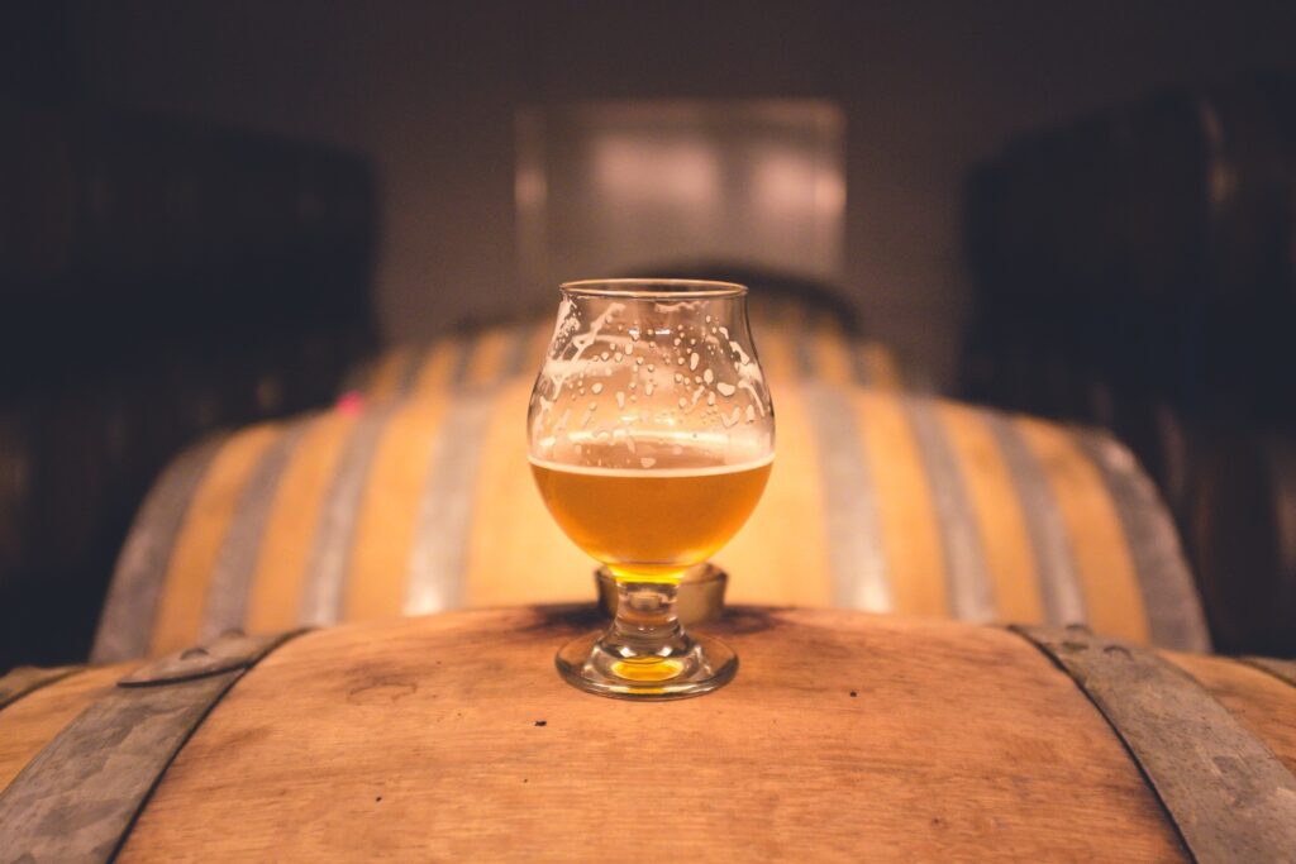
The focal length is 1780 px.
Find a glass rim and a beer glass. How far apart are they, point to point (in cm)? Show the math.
Glass rim: at (653, 287), depth ≈ 66.4 cm
Beer glass: at (648, 462), depth ≈ 62.5 cm
Offset in the image plane ≈ 6.4 cm
Depth offset = 66.4 − 62.5 = 3.9 cm
Straight-line distance = √(offset in the image plane² + depth offset²) = √(6.4² + 3.9²) = 7.5 cm
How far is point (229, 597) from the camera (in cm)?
95.0
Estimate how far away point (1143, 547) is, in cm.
96.1
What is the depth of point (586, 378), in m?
0.634
